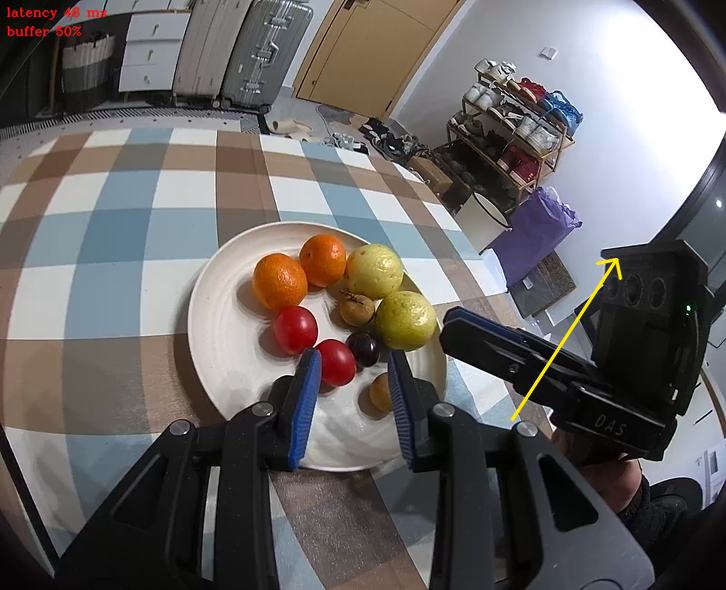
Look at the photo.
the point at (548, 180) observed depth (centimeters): 154.5
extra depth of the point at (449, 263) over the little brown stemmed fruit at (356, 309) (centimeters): 19.1
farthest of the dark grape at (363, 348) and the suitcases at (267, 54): suitcases
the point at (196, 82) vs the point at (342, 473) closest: point at (342, 473)
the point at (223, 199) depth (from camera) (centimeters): 30.9
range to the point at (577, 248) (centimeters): 145.3
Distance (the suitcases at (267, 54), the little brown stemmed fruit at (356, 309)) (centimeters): 196.4
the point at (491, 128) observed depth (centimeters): 170.8
